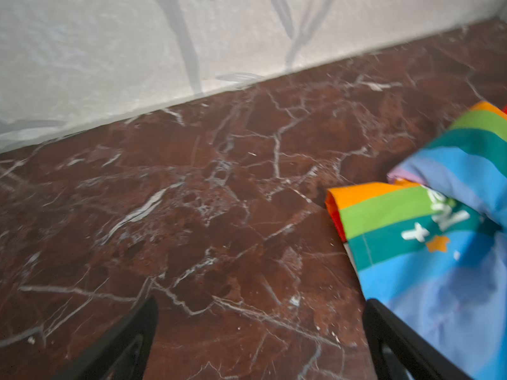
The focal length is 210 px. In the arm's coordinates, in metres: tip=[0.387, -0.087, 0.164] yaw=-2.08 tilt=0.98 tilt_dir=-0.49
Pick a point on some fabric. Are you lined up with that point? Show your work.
Fabric: pixel (454, 238)
Going straight down, the gripper lands at: (261, 316)
Gap right in the picture ≈ 0.220 m
Gap up in the picture ≈ 0.071 m
Picture right, in the arm's axes = (cos(yaw), sin(yaw)) = (cos(-2.08), sin(-2.08)) = (-0.487, -0.873)
Picture up, in the arm's axes = (-sin(yaw), cos(yaw)) = (0.873, -0.487)
Move = gap right × picture right + gap up × picture up = 0.220 × (-0.487, -0.873) + 0.071 × (0.873, -0.487) = (-0.045, -0.227) m
New position = tip + move = (0.387, -0.087) + (-0.045, -0.227) = (0.342, -0.314) m
Length of the move = √((-0.045)² + (-0.227)²) = 0.231 m
Lined up (within 0.02 m)? 0.231 ≥ 0.02, so no
